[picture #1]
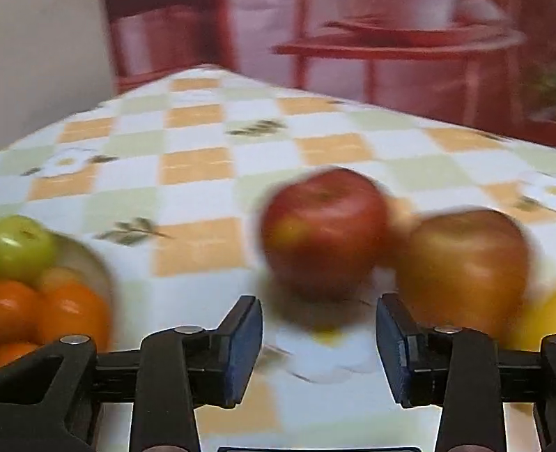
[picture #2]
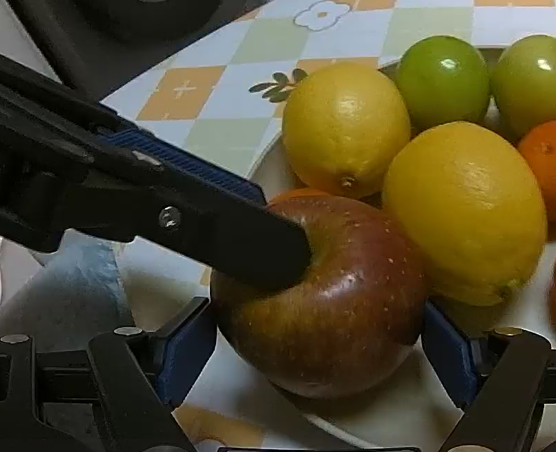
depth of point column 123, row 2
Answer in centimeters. 86.8
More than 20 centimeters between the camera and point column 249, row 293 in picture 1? Yes
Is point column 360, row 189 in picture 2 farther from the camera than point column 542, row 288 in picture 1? No
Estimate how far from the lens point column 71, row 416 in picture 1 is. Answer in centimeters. 7.0
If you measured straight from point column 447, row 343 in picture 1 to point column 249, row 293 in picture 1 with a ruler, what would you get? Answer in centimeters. 18.0
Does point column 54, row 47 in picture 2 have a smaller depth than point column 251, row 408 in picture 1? No
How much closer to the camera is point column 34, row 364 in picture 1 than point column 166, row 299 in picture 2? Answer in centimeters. 16.1
